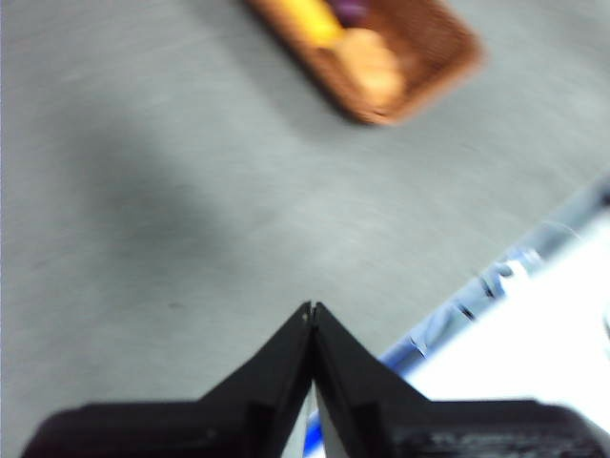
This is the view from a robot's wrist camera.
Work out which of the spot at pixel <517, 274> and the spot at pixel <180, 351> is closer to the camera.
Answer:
the spot at pixel <180, 351>
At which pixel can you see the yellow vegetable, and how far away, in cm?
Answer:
<311, 18>, 50 centimeters
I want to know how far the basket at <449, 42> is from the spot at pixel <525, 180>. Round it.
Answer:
roughly 19 centimeters
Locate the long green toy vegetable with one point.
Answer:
I can't tell, because I don't see any long green toy vegetable.
